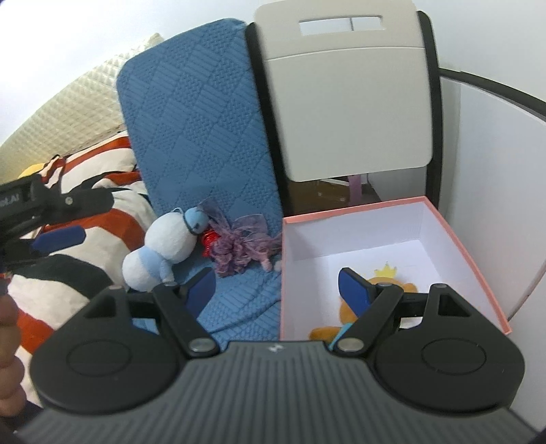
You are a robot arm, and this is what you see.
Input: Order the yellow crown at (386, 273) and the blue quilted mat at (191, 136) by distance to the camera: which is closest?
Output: From the camera's viewpoint, the closer of the yellow crown at (386, 273) and the blue quilted mat at (191, 136) is the yellow crown.
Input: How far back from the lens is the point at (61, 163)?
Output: The distance from the camera to the point at (61, 163) is 85.5 centimetres.
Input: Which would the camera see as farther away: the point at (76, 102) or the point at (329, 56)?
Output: When the point at (76, 102) and the point at (329, 56) are compared by camera distance, the farther is the point at (76, 102).
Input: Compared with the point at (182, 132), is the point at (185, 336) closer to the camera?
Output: Yep.
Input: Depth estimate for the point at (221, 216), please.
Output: In camera coordinates, the point at (221, 216) has a depth of 58.7 centimetres.
